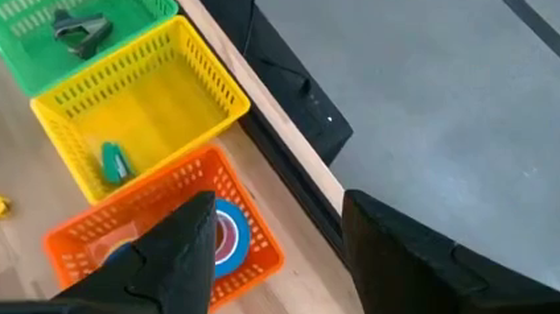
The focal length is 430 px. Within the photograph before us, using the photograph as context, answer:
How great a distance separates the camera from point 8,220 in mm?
363

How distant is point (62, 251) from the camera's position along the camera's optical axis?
0.32 meters

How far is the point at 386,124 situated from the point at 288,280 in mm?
1069

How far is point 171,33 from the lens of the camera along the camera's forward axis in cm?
38.7

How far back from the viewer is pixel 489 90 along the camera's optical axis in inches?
57.85

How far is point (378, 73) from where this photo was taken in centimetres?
142.9

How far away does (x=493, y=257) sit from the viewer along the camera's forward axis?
1.31m

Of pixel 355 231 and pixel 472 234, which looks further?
pixel 472 234

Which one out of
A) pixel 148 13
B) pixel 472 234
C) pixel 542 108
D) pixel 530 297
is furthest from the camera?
pixel 542 108

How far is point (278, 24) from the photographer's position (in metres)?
1.43

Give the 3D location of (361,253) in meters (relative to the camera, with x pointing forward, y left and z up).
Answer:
(0.095, -0.017, -0.021)

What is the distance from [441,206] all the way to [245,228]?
3.677 ft

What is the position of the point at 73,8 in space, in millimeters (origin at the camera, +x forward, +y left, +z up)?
(421, 216, 155)

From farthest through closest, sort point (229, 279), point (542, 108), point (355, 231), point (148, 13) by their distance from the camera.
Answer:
point (542, 108) → point (148, 13) → point (229, 279) → point (355, 231)

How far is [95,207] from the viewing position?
1.051ft

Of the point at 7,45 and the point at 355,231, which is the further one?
the point at 7,45

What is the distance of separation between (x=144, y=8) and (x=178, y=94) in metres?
0.10

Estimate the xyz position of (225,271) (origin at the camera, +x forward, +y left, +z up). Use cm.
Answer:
(32.9, 4.3, -8.7)

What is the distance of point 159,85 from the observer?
413 millimetres

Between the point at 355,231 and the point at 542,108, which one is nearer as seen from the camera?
the point at 355,231

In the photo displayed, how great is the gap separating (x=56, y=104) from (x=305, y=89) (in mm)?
531

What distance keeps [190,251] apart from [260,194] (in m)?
0.33

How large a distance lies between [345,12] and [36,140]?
1279 mm
